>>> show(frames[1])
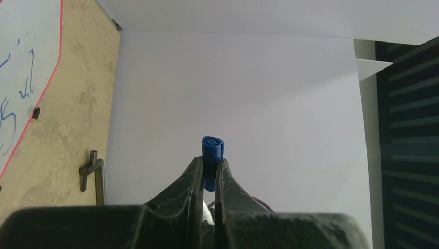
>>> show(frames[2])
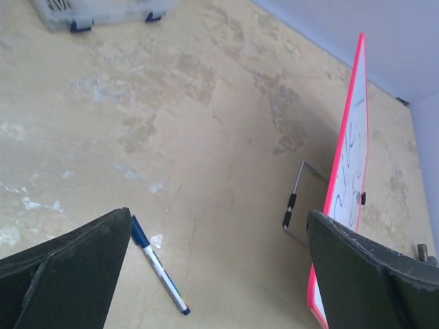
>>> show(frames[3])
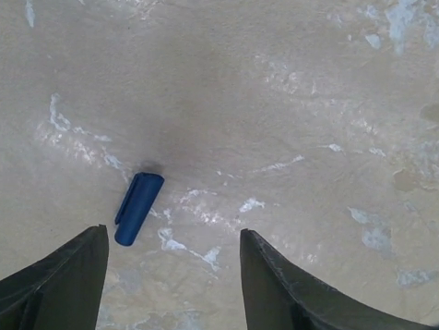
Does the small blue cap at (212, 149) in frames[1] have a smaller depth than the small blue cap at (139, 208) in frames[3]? Yes.
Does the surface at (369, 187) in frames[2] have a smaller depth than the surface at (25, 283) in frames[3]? No.
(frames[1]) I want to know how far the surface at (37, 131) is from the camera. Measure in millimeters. 472
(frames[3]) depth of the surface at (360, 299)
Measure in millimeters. 236
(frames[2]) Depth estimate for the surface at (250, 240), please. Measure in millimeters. 457
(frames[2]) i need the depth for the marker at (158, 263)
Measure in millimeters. 367
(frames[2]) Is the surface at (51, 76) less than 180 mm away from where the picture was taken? No.
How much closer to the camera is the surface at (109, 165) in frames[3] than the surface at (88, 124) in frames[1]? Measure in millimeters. 463
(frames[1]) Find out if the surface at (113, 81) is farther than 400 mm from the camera Yes.
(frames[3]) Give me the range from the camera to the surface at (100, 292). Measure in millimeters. 134
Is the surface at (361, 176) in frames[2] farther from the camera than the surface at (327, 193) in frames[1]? No.
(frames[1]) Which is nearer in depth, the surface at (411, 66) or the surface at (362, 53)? surface at (411, 66)
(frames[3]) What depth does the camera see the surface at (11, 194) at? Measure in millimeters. 200
